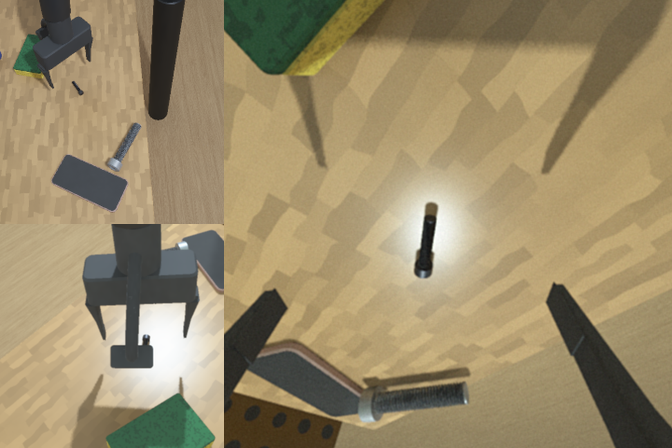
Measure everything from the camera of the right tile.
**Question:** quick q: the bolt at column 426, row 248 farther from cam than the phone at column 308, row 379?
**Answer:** No.

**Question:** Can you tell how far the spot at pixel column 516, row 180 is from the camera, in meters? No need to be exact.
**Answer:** In this image, the depth of the spot at pixel column 516, row 180 is roughly 0.12 m.

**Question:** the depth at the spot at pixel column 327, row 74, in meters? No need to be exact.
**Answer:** The camera sees the spot at pixel column 327, row 74 at a depth of 0.10 m.

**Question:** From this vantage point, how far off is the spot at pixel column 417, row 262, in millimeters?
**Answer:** Relative to the camera, the spot at pixel column 417, row 262 sits at a depth of 146 mm.

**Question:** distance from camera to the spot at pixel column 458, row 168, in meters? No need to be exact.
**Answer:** From the lens, the spot at pixel column 458, row 168 is about 0.12 m away.

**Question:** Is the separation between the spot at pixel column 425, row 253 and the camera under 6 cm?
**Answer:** No.

